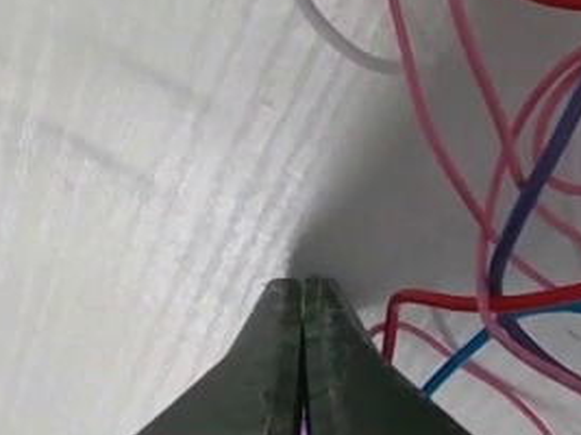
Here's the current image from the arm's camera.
Query: Say whether point (81, 109) is located less than 200 millimetres from the camera that shot this. Write 1 for yes and 0 for no.
Result: 1
Query: In the actual world, point (521, 64) is how far from point (140, 392)?
Result: Best guess: 103 millimetres.
Query: So is point (421, 46) further from the camera than 90 millimetres, would you say? Write 1 for yes and 0 for no.
Result: 1
Query: how far between point (421, 46) and point (81, 109)
Result: ~56 millimetres
Query: I'd like the distance from the camera to point (521, 64).
Result: I'd say 119 millimetres.
Query: Depth estimate for point (558, 242), please.
Result: It's roughly 133 millimetres from the lens.
